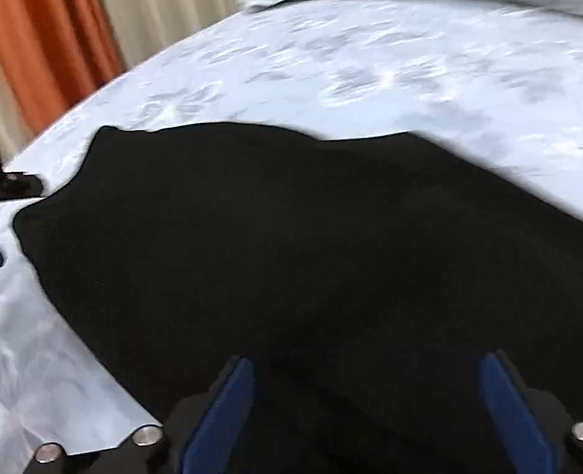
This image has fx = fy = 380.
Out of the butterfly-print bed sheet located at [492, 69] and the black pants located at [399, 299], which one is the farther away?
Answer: butterfly-print bed sheet
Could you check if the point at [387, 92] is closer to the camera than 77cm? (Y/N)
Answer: Y
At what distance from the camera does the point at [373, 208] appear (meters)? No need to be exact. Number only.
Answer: 0.21
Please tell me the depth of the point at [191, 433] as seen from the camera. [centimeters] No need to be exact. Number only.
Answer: 8
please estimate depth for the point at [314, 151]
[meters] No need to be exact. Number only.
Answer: 0.26
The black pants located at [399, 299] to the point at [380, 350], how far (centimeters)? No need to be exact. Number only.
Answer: 3
